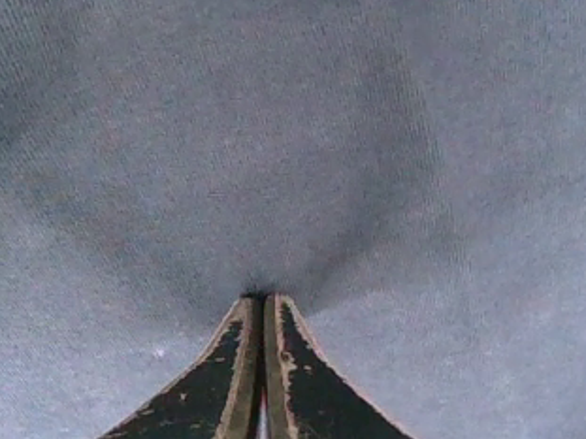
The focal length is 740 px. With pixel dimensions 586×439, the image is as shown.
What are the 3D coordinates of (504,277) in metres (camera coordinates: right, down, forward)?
(0.044, 0.012, 0.156)

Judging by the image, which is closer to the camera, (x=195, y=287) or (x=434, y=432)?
(x=195, y=287)

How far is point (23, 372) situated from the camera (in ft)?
0.473

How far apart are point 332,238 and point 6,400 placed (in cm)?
7.3

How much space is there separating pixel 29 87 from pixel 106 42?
1.4 centimetres

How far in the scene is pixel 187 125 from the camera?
0.395 feet

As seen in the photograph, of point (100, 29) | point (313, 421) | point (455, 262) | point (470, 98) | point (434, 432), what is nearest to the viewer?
point (313, 421)

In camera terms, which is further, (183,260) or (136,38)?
(183,260)

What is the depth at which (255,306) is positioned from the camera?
5.36 inches

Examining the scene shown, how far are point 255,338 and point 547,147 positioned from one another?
0.215 ft

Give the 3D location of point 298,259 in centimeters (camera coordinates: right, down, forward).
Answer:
(0.1, 0.8, 14.2)

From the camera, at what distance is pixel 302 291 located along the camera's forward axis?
146 mm

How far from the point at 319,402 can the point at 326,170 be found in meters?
0.050

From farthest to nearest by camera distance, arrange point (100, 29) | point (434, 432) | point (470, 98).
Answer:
point (434, 432) → point (470, 98) → point (100, 29)

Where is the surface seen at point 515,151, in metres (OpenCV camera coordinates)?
(0.041, -0.013, 0.138)

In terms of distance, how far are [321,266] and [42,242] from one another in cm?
5.2

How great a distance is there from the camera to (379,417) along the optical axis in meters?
0.088

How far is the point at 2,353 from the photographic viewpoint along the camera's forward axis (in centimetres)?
14.0

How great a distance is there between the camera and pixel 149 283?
5.44 inches

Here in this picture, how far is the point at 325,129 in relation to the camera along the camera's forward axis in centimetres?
12.6

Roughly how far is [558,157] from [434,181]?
0.025 metres

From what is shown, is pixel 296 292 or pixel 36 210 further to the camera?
pixel 296 292

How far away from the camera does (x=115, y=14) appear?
0.107 m
